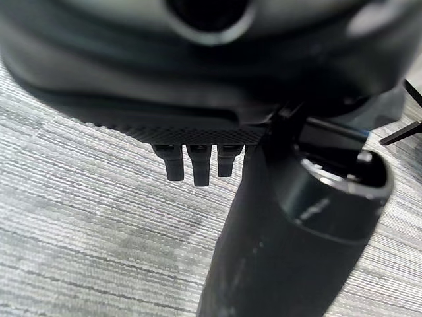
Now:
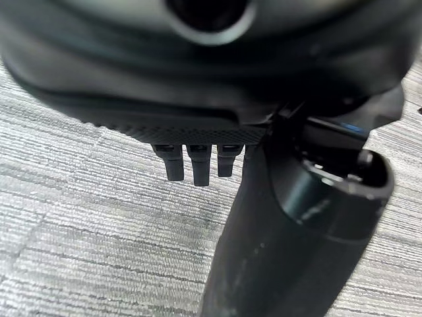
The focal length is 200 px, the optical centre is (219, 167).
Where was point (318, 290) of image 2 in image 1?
on the gripper
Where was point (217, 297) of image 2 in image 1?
on the gripper
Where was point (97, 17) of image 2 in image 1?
on the gripper
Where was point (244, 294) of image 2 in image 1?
on the gripper
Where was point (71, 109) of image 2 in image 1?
on the gripper
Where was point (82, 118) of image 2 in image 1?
on the gripper
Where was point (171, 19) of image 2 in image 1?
on the gripper
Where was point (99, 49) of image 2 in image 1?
on the gripper
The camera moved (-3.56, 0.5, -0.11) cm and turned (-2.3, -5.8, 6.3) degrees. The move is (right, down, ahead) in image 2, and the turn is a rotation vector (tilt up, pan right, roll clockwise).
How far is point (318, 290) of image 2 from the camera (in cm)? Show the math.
In image 1: it moves with the camera, so can't triangulate
Depth by eye ≈ 6.3 cm
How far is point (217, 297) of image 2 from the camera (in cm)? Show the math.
In image 1: it moves with the camera, so can't triangulate
Depth by eye ≈ 8.2 cm
